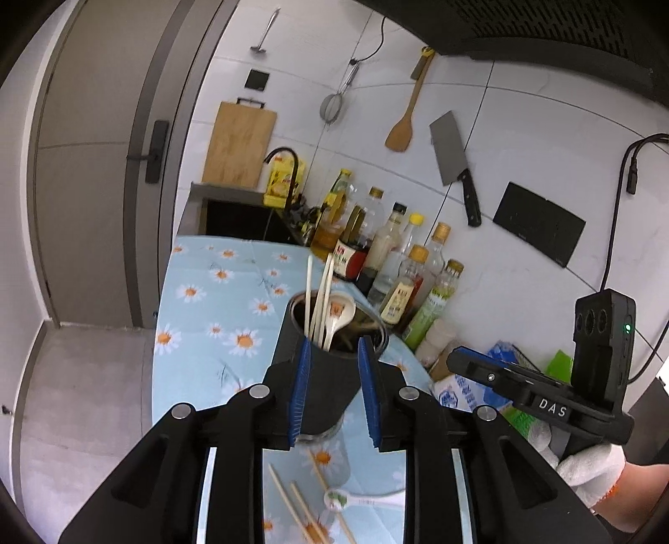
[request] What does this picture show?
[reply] It shows a kitchen counter with a flowered blue cover, a dark pot of utensils and a row of bottles, seen from behind a pair of black gripper jaws.
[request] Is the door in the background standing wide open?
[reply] No, it's closed.
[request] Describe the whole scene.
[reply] A kitchen counter is covered with a light blue cloth printed with white daisies, and a dark container of utensils stands on it, with chopsticks and a white spoon lying nearby. Bottles line the white tiled wall, where a cleaver and a wooden spatula hang, and a sink and a grey door are farther back. Black gripper jaws reach in from the bottom, and a gloved hand holds another black device on the right.
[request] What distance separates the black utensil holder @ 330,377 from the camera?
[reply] 8.7 inches.
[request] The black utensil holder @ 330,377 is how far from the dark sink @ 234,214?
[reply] 39.1 inches.
